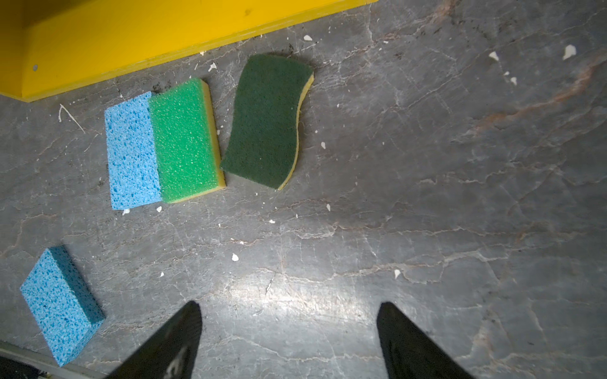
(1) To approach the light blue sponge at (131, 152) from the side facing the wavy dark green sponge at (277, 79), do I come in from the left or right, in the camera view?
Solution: Right.
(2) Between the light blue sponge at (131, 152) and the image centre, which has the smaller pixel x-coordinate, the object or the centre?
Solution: The object.
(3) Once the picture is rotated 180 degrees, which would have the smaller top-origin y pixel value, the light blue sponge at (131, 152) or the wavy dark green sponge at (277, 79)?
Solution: The light blue sponge.
